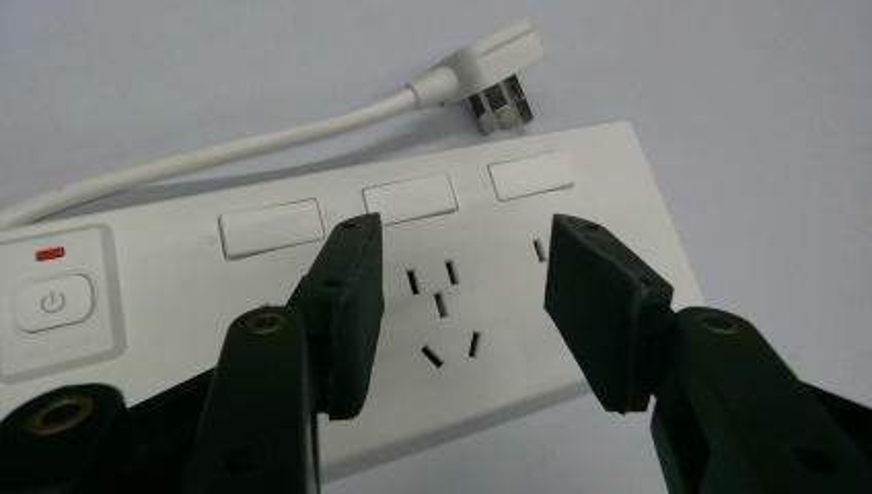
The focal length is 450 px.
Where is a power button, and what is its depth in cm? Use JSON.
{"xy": [54, 301], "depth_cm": 11.8}
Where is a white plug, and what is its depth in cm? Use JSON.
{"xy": [492, 71], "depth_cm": 15.6}
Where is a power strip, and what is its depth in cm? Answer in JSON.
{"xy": [155, 309], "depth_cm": 12.4}
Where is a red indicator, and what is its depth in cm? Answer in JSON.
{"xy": [50, 254], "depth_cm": 12.1}
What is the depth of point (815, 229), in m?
0.202
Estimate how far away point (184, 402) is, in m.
0.067
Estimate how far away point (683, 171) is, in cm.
19.7
